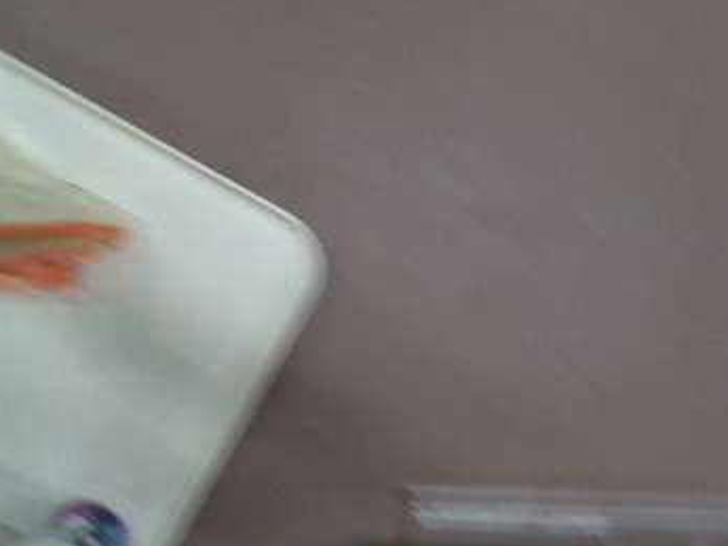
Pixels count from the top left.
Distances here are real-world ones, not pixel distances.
Question: From the point at column 482, row 110, how far is the point at column 686, row 378?
Answer: 8.2 inches

Question: How far off is the point at column 528, row 391 from the point at column 36, row 445?
Answer: 11.6 inches

Question: What's the distance to the point at column 465, row 346 from the camera position?
Answer: 19.3 inches

Question: Quick check: how far is the point at column 465, row 346 from the point at column 83, row 32?
Answer: 11.3 inches

Question: What's the distance to the point at column 36, row 445 from the camera position?
Answer: 19.0 inches

Question: Distance of the point at column 482, row 110 from the lens?
Answer: 19.1 inches

Question: Work out how far the point at column 701, row 74 is from the camera's viewpoint.
Answer: 19.2 inches

Question: Depth to the point at column 686, row 378, please.
Answer: 19.5 inches

